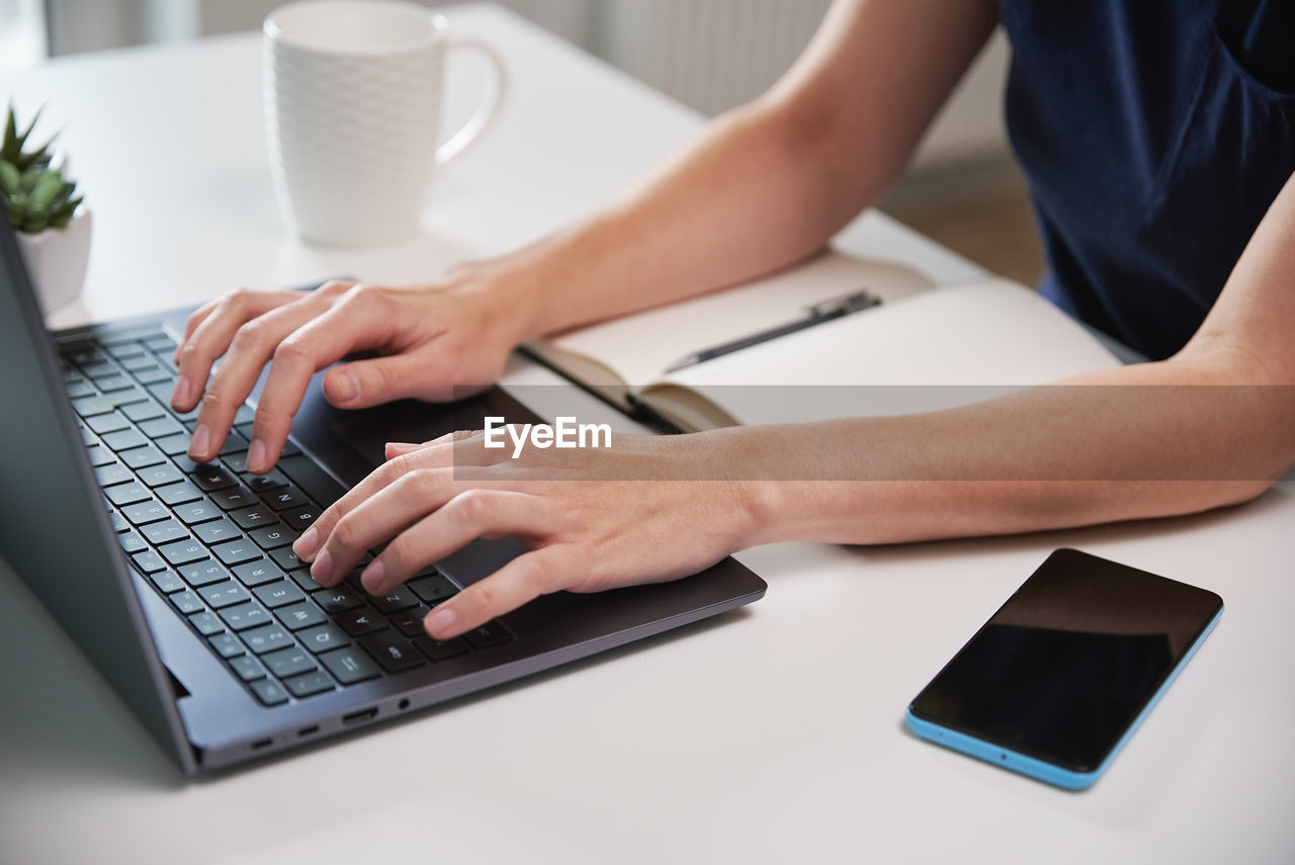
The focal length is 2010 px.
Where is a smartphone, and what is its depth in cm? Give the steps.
Position in the image: (1064, 669)
Edges: (940, 744), (1205, 591)
Apparent size = sqrt((1205 - 940)^2 + (744 - 591)^2) = 306 px
Actual size ≈ 11.8 cm
Depth = focal length * actual size / apparent size = 2010 * 11.8 / 306 = 77.5 cm
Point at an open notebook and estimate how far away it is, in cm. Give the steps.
Position in the image: (828, 351)
Edges: (537, 356), (1108, 351)
Apparent size = sqrt((1108 - 537)^2 + (356 - 351)^2) = 571 px
Actual size ≈ 27.7 cm
Depth = focal length * actual size / apparent size = 2010 * 27.7 / 571 = 97.5 cm
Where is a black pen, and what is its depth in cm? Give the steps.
Position in the image: (787, 328)
Edges: (669, 369), (875, 296)
Apparent size = sqrt((875 - 669)^2 + (369 - 296)^2) = 219 px
Actual size ≈ 11.5 cm
Depth = focal length * actual size / apparent size = 2010 * 11.5 / 219 = 105.5 cm
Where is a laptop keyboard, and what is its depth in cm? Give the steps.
Position in the image: (239, 537)
Edges: (60, 351), (394, 674)
Apparent size = sqrt((394 - 60)^2 + (674 - 351)^2) = 465 px
Actual size ≈ 18.6 cm
Depth = focal length * actual size / apparent size = 2010 * 18.6 / 465 = 80.4 cm
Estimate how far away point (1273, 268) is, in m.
0.889
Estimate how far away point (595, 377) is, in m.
0.989
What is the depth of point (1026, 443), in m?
0.869
